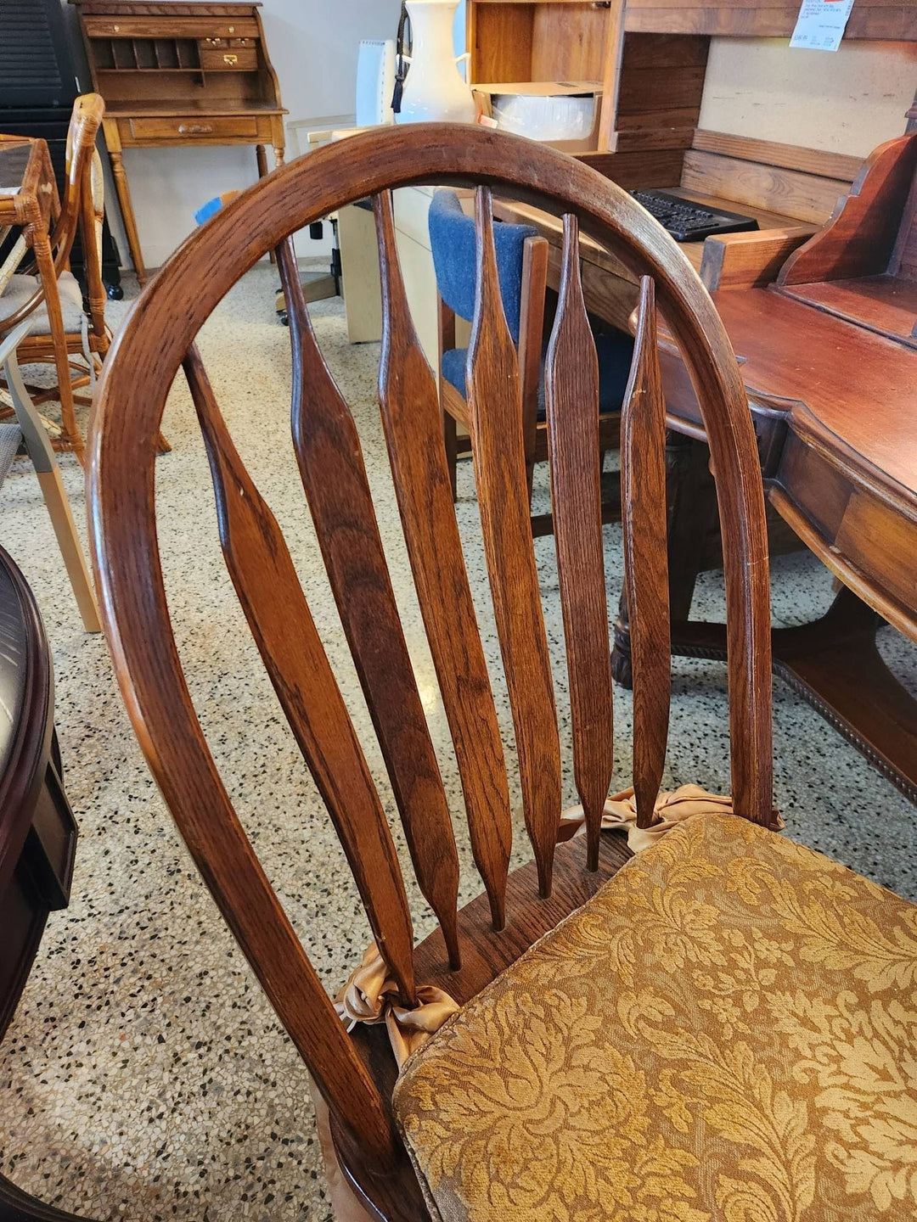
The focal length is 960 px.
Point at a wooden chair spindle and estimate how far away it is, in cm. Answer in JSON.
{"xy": [441, 571], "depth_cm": 69.1}
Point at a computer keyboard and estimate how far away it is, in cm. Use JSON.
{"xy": [691, 216], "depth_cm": 177.3}
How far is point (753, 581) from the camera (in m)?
0.808
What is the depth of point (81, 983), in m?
1.322
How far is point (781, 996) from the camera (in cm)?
73.0
